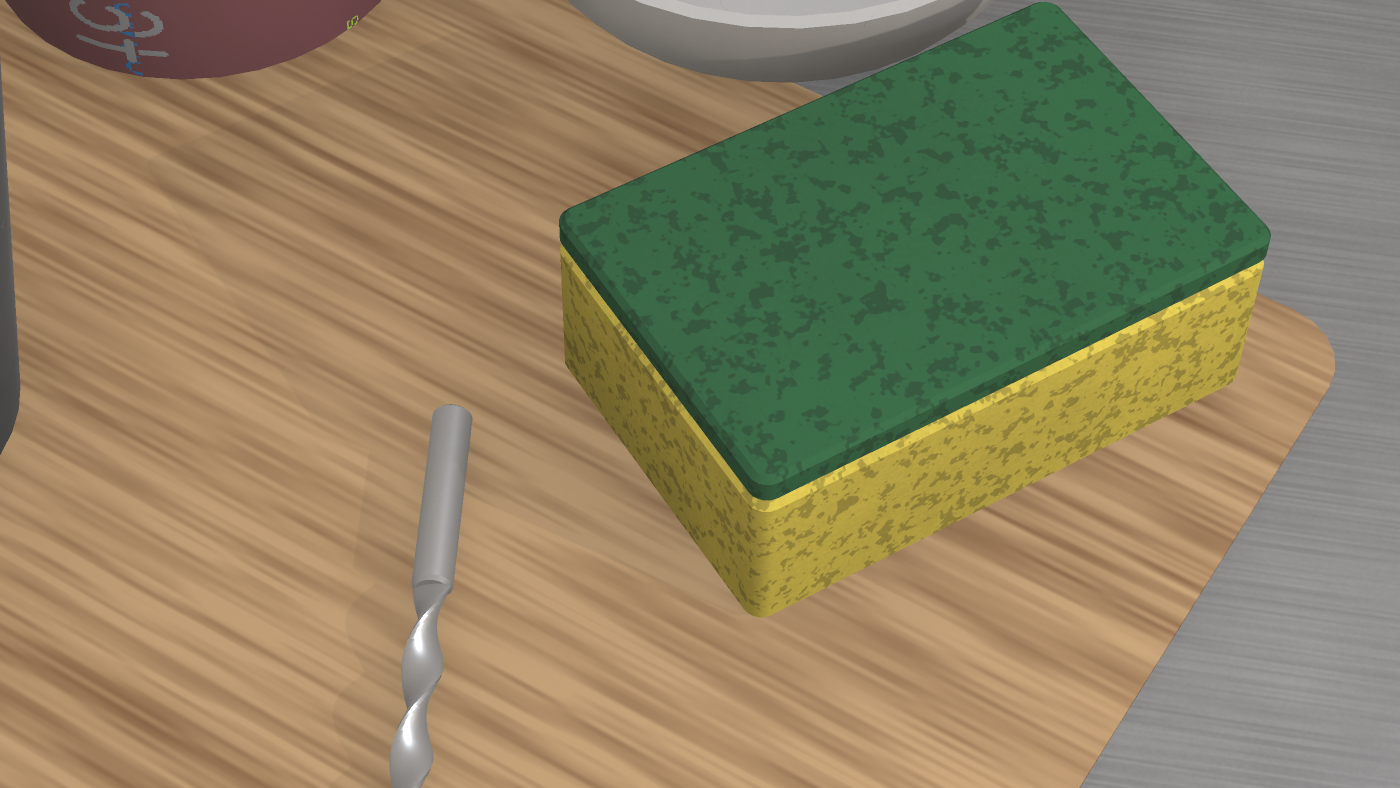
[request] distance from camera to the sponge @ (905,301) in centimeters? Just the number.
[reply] 46.5
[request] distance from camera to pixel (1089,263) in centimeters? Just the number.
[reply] 47.0
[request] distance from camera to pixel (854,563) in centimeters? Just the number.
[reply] 47.6
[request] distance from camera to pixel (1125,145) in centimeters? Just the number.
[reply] 48.6
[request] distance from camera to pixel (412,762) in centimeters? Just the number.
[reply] 45.2
